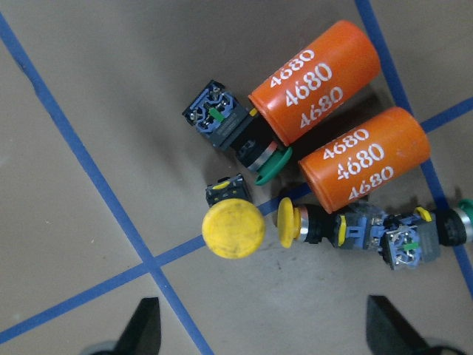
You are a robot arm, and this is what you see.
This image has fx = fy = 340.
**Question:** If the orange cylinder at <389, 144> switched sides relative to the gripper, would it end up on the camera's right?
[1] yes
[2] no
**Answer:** [2]

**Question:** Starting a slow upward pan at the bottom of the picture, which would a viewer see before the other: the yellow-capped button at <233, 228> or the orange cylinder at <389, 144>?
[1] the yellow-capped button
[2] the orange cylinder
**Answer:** [1]

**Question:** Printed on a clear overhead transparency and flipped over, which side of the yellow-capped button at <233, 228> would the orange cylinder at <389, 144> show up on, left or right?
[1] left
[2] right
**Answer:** [1]

